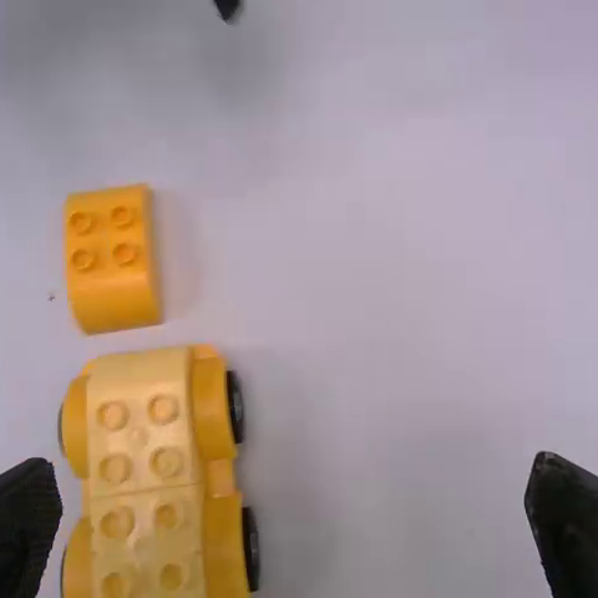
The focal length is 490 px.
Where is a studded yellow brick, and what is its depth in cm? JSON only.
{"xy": [110, 252], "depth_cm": 18.9}
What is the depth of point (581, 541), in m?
0.08
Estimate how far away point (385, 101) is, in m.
0.23
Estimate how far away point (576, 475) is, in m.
0.08
